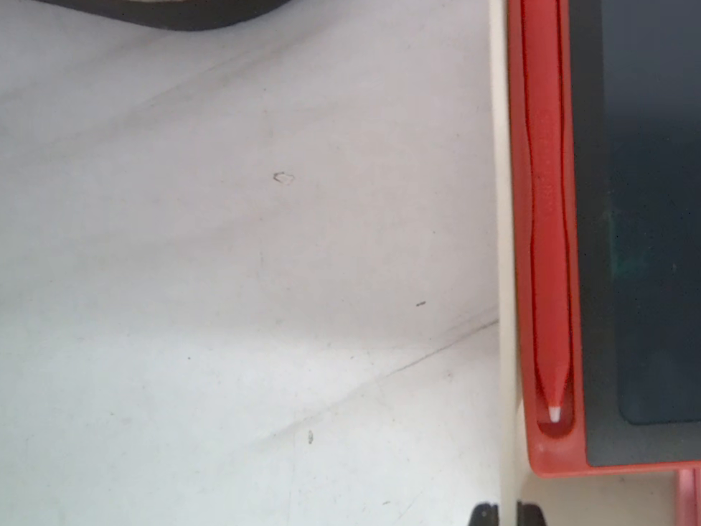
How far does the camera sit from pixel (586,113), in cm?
11.0 cm or so.
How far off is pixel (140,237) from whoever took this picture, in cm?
17.8 cm, roughly.
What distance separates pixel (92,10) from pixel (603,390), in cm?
Around 18.4 cm.
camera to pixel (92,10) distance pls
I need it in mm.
Approximately 177 mm.
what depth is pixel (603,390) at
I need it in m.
Maybe 0.110 m.
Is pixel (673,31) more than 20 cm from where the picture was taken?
no
